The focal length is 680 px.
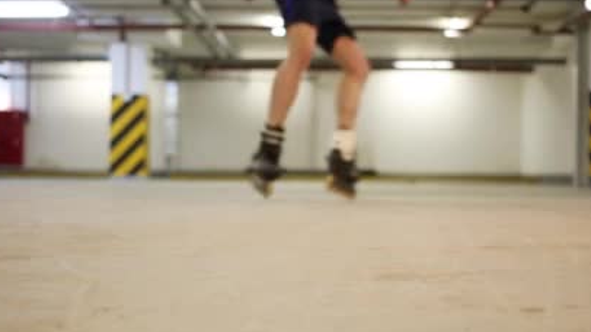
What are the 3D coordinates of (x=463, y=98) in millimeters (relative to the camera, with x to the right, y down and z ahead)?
(4269, -1717, 17248)

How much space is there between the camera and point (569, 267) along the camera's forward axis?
108cm

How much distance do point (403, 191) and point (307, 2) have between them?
7.26ft

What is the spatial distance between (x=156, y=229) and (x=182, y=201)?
146 centimetres

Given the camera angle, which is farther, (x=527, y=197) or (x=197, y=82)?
(x=197, y=82)

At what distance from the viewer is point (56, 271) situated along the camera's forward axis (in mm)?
1008

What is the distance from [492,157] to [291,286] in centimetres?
1728

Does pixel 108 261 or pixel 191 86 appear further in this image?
pixel 191 86

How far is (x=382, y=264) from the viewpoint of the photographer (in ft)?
3.62

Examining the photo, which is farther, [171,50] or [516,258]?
[171,50]

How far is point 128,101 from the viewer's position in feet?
45.1

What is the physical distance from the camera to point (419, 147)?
57.1ft

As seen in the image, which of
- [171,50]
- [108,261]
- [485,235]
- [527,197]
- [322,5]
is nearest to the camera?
[108,261]

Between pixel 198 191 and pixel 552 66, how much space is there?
13.8 metres

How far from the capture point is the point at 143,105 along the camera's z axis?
1371 cm

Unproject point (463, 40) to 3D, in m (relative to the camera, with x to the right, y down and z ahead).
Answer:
(4.02, -3.01, 16.26)

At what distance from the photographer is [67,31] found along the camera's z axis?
13785 mm

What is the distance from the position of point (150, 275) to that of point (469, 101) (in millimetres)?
17023

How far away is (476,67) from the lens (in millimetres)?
16358

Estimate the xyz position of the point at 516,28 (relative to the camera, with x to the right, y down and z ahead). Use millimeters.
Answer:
(4695, -2928, 14447)

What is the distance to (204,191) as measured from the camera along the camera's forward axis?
182 inches

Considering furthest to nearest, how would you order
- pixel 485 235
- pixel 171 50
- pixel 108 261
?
pixel 171 50 > pixel 485 235 > pixel 108 261

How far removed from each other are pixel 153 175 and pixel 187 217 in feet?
47.7
